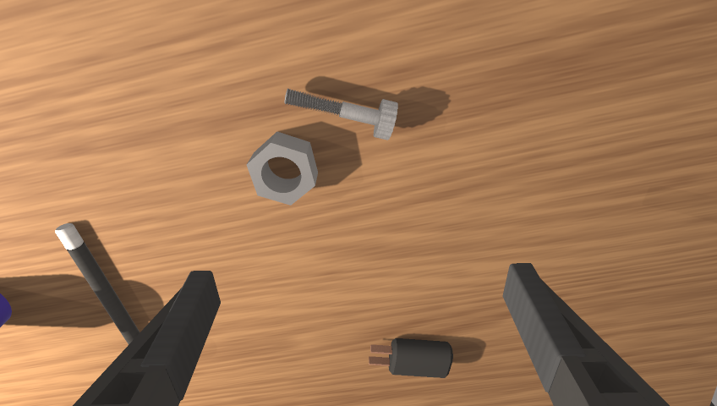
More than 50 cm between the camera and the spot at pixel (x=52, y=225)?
No.
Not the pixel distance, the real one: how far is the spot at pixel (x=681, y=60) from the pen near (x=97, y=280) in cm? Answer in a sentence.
The Euclidean distance from the spot at pixel (x=681, y=60) to the pen near (x=97, y=280) measures 35.3 cm.
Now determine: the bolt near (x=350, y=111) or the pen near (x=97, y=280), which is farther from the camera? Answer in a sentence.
Between the bolt near (x=350, y=111) and the pen near (x=97, y=280), the greater distance from the camera belongs to the pen.
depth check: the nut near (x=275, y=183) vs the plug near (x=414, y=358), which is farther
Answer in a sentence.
Comparing the nut near (x=275, y=183) with the plug near (x=414, y=358), the object at greater depth is the plug.
